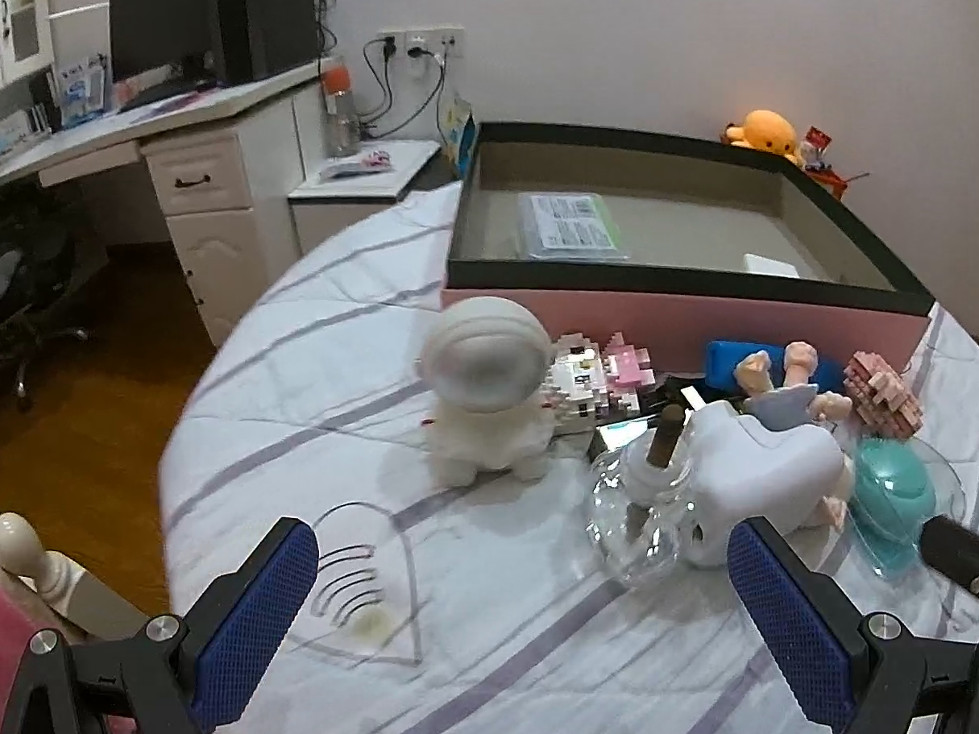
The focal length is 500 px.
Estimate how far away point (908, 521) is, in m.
0.16
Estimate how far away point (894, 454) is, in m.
0.17
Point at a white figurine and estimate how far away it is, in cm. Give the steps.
Position in the image: (487, 354)
Edge pixels: (480, 297), (495, 470)
Span in pixels = √((495 − 480)² + (470 − 297)²) = 174 px
True span ≈ 6.3 cm
Depth = focal length × true span ÷ span in pixels = 500 × 6.3 ÷ 174 = 18.1 cm
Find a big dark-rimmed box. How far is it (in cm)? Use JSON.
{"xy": [689, 205], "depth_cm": 39.0}
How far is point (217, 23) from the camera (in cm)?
78.5
